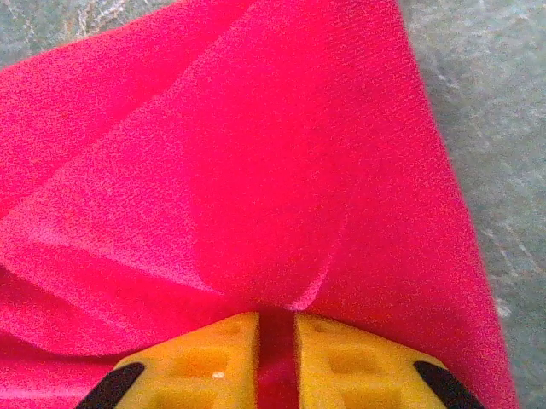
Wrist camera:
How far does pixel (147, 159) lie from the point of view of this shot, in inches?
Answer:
Roughly 3.3 inches.
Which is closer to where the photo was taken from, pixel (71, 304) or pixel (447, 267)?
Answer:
Pixel (447, 267).
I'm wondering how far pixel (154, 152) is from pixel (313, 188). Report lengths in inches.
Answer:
1.6 inches or so.
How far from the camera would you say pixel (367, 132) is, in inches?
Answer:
Roughly 2.9 inches.
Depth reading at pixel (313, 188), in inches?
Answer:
It's roughly 3.1 inches from the lens.
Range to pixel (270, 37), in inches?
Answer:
It's 2.9 inches away.
